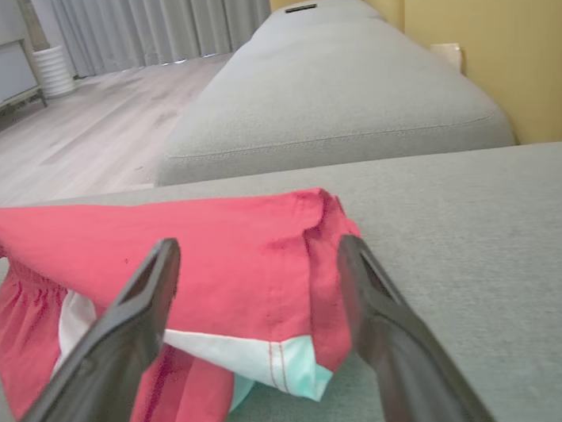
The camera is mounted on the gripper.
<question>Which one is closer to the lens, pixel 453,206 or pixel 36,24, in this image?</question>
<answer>Pixel 453,206.</answer>
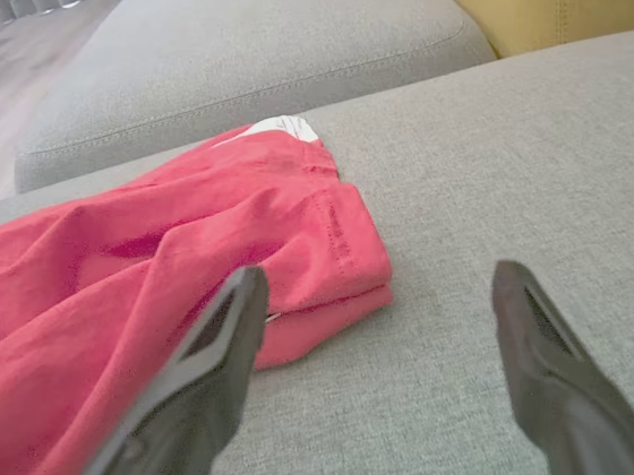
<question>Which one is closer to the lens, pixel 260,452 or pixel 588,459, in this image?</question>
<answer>Pixel 588,459.</answer>
